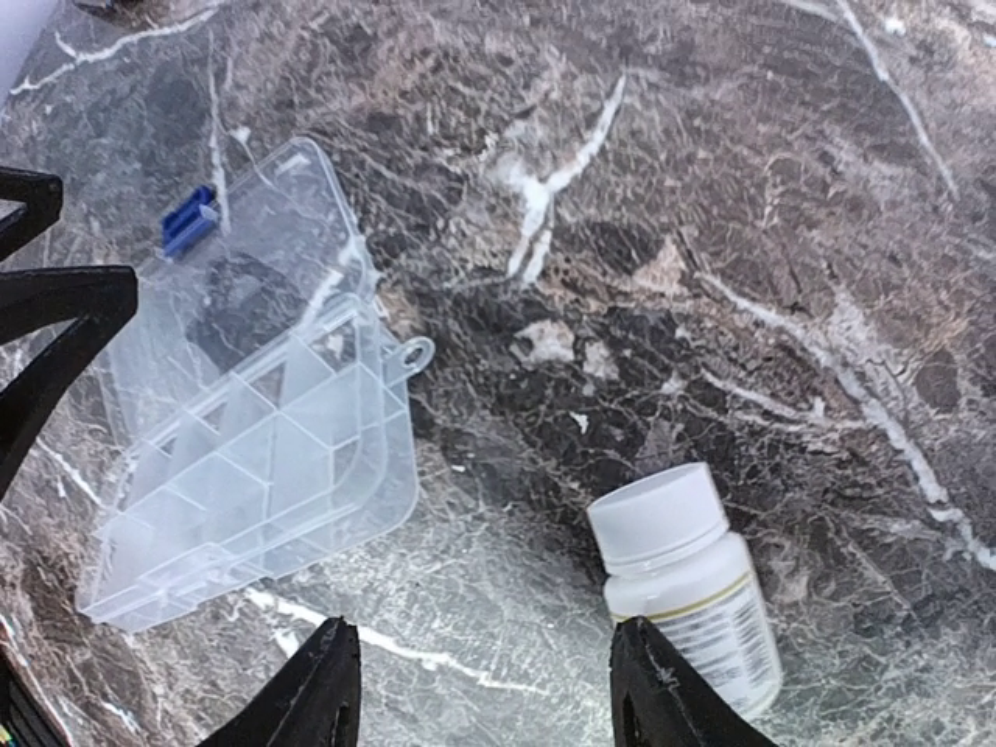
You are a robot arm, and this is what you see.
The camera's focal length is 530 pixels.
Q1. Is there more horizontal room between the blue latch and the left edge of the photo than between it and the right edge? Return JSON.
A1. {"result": "no"}

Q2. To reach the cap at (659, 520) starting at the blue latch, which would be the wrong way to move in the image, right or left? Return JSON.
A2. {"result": "left"}

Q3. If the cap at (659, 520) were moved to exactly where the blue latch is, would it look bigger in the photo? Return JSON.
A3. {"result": "no"}

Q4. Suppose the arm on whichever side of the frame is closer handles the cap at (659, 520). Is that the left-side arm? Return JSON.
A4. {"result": "no"}

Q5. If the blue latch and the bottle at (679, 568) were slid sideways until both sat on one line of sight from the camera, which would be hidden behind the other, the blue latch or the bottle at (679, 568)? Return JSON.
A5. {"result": "the blue latch"}

